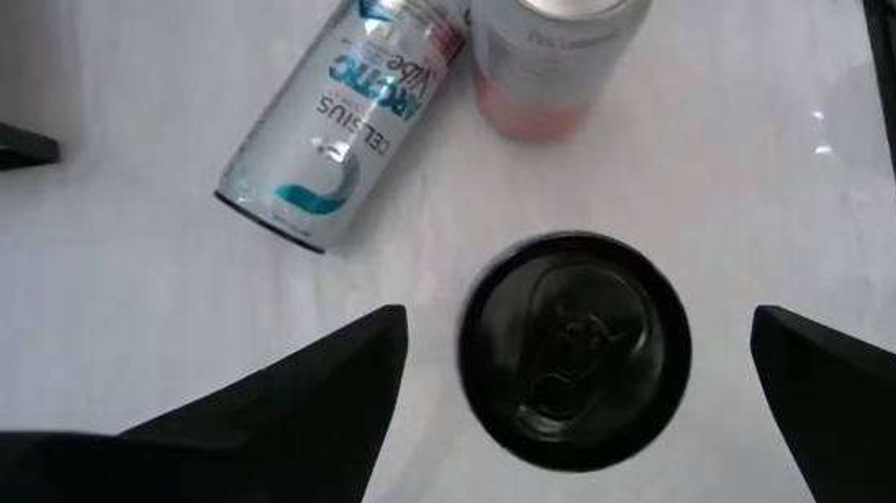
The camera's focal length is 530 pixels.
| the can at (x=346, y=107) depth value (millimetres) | 222 |
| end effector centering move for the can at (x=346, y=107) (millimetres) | left by 87, then up by 30 |
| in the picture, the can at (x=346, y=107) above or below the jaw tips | above |
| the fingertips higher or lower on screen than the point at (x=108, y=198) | lower |
